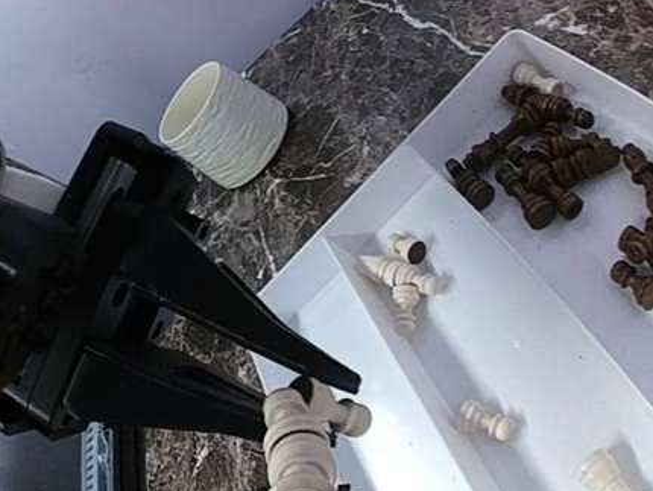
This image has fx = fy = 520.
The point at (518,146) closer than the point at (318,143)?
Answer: yes
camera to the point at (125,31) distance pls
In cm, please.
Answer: 58.2cm
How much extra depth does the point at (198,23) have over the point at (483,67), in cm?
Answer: 29.4cm
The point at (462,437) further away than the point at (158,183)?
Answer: yes
